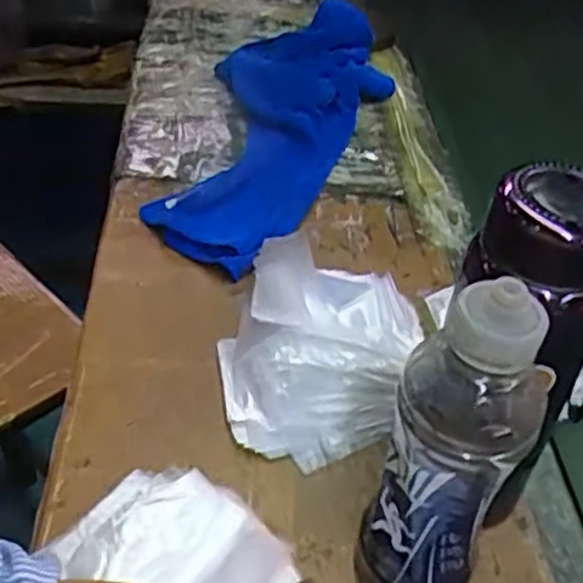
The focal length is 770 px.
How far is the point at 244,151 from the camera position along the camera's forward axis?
78.2 cm

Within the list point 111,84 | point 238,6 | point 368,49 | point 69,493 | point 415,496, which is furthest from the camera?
point 111,84

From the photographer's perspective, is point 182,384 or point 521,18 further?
point 521,18

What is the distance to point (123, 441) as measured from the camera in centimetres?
53.5

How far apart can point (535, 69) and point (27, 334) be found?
909 millimetres

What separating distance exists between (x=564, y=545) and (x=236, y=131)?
0.51 metres

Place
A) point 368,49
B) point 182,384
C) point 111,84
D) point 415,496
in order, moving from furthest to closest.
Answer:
point 111,84
point 368,49
point 182,384
point 415,496

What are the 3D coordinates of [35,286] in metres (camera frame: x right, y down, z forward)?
(-0.305, -0.007, 0.914)

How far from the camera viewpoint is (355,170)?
2.627ft

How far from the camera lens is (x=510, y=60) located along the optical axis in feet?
4.04

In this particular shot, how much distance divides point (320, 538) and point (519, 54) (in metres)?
0.98

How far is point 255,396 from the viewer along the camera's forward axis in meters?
0.53

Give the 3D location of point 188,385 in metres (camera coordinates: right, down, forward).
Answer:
(-0.076, 0.070, 0.573)

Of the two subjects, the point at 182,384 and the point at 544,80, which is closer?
the point at 182,384

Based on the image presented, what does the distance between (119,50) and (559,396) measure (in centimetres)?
106.5

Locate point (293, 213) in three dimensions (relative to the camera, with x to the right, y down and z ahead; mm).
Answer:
(2, -74, 727)

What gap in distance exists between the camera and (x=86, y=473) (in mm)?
512

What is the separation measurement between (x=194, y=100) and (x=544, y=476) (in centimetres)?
55.5

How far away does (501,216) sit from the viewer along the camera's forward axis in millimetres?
399

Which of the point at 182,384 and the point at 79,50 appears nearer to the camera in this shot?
the point at 182,384

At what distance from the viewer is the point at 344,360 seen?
0.53 metres

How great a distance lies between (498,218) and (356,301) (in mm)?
174

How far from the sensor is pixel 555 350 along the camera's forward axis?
1.365ft
